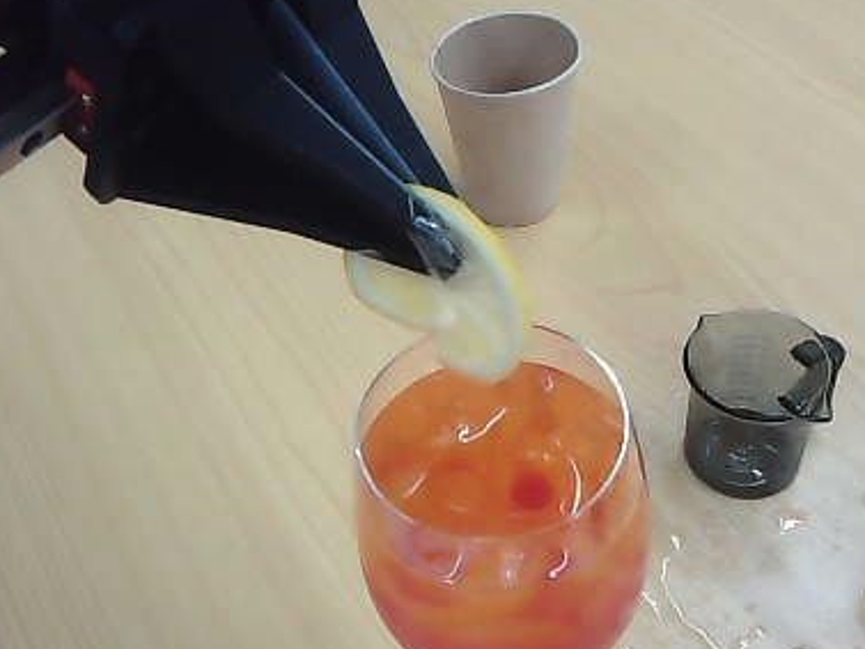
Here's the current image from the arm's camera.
Prompt: Depth of the paper cup from the viewer? Answer in mm. A rough figure will do.
Response: 558 mm

Prompt: Before I do anything, I need to know how wide the paper cup is. Answer in mm. A rough figure will do.
Response: 61 mm

Prompt: How much does the paper cup measure along its longest side? Answer in mm. A rough figure will do.
Response: 109 mm

Prompt: Let me know the depth of the lemon slice. Answer in mm. A rough figure will do.
Response: 237 mm

